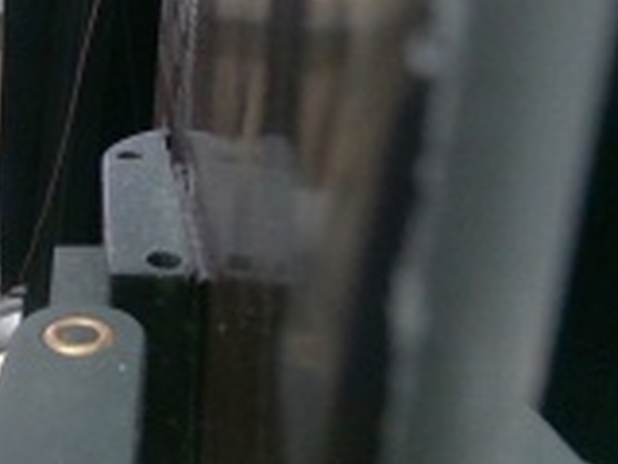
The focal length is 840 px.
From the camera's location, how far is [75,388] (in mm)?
67

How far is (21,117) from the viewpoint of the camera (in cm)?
152.5

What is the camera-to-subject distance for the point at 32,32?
4.830 ft

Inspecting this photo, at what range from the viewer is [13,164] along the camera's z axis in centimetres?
155.0

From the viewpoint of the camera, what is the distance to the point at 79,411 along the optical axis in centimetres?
6.5

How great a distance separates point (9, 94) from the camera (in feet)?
4.889

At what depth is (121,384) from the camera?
6.8 cm

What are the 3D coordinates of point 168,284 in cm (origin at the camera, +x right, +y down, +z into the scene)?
(-1.5, 0.5, 8.8)

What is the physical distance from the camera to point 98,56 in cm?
151.9

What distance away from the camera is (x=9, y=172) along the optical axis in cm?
155.4
